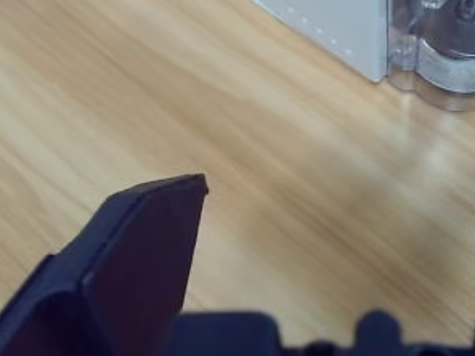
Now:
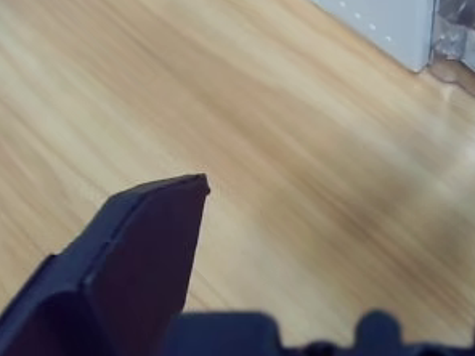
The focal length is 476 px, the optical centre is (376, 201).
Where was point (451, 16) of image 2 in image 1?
[403, 30]
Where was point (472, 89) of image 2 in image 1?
[429, 97]
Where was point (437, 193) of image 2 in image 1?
[398, 194]
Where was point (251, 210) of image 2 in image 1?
[222, 216]
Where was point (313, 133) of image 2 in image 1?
[281, 142]
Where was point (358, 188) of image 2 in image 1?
[324, 192]
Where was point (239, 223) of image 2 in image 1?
[212, 229]
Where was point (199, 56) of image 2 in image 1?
[170, 72]
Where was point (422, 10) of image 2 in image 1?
[377, 26]
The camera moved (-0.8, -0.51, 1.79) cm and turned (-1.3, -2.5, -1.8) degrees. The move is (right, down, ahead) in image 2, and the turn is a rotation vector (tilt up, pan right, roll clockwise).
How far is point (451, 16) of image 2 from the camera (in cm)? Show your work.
Match in image 1: (403, 30)
Lens distortion: small
With the camera's turn undone = (403, 30) rotated by (1.3, 2.5, 1.8) degrees = (430, 18)
Parallax in x = 430 − 451 = -21 px
Pixels from centre = 430 − 376 = 54 px
Depth = (focal length × move right − pixels from centre × move ahead) ÷ parallax = (476 × (-0.8) − 54 × 1.79) ÷ (-21) = (-380.8 − 96.66) ÷ (-21) = -477.46 ÷ (-21) = 22.7 cm
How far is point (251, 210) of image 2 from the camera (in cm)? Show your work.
Match in image 1: (222, 216)
Lens distortion: small
With the camera's turn undone = (222, 216) rotated by (1.3, 2.5, 1.8) degrees = (244, 201)
Parallax in y = 201 − 210 = -9 px, too small to triangulate
Depth ≈ 27.1 cm
